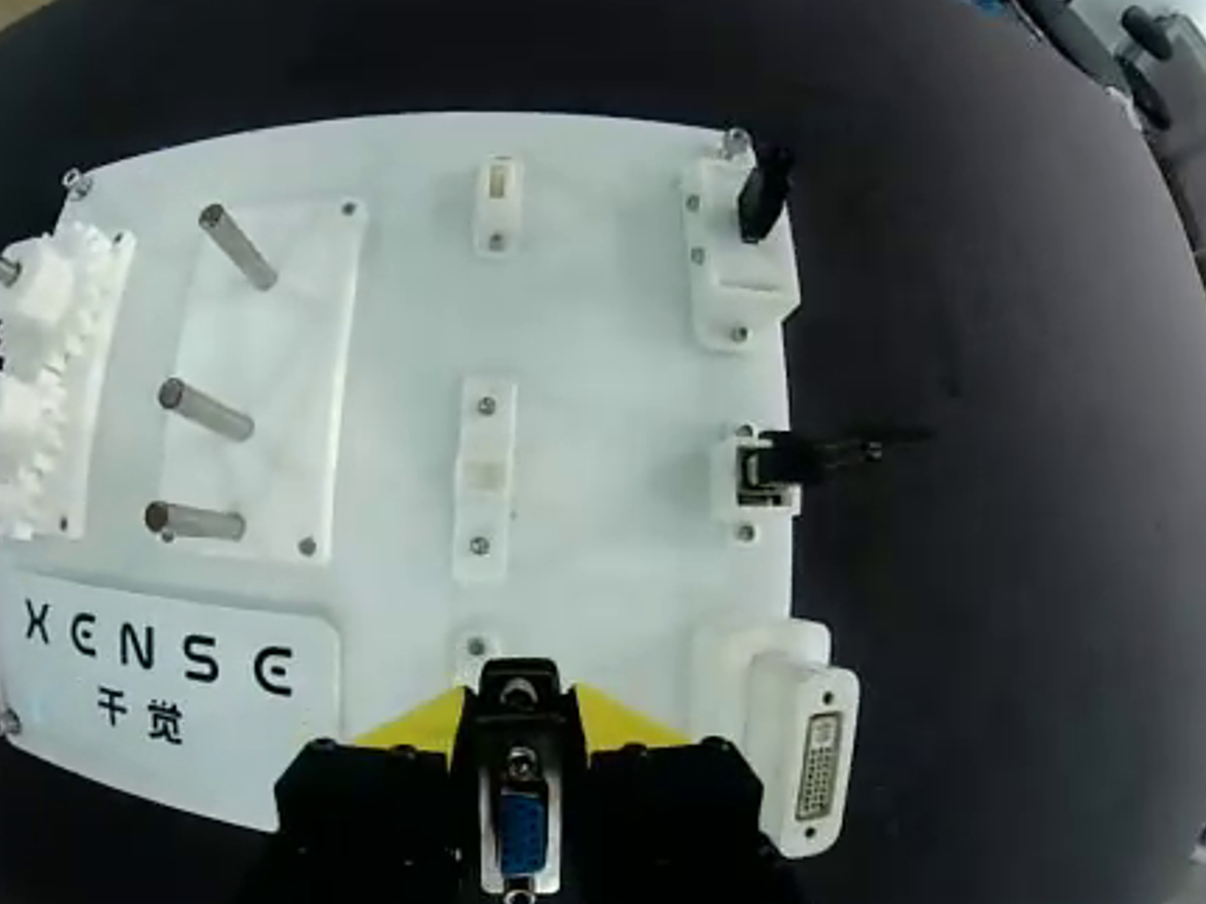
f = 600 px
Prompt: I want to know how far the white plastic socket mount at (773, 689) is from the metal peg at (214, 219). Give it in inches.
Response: Straight line: 7.2 inches.

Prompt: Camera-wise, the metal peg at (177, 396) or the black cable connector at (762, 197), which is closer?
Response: The metal peg sits closer.

